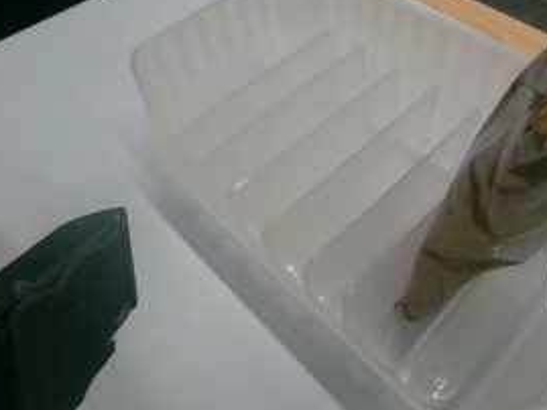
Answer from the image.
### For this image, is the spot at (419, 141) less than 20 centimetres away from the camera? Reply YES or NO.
NO

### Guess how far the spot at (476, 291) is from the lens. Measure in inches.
Around 9.0 inches.

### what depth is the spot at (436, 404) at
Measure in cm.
Depth: 20.2 centimetres.

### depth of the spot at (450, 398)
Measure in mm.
The camera is 203 millimetres from the spot at (450, 398).

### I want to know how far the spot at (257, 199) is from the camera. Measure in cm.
Roughly 22.1 centimetres from the viewpoint.

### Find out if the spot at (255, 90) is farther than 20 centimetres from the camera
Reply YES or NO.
YES

